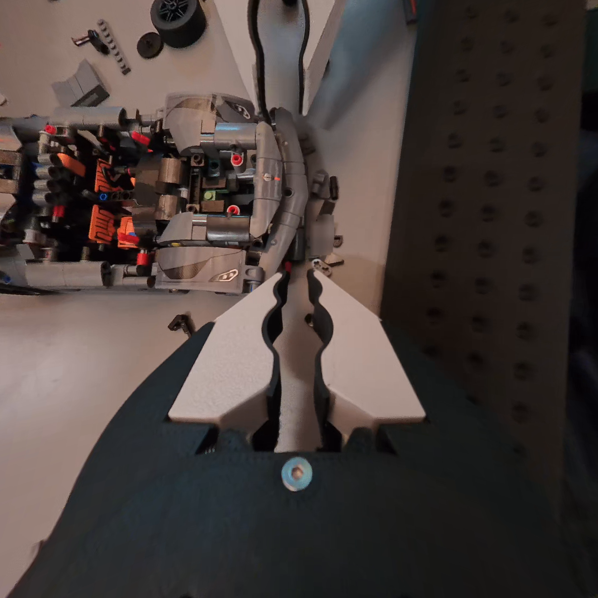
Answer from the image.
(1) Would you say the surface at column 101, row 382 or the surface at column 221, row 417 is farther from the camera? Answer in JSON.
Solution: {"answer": "surface at column 101, row 382"}
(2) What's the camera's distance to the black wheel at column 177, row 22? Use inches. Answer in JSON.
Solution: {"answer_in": 8.0}
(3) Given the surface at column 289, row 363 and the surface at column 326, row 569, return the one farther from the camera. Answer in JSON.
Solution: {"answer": "surface at column 289, row 363"}
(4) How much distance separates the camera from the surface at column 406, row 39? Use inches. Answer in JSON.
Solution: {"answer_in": 7.4}
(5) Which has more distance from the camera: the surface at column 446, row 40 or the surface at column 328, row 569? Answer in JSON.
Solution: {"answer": "surface at column 446, row 40"}
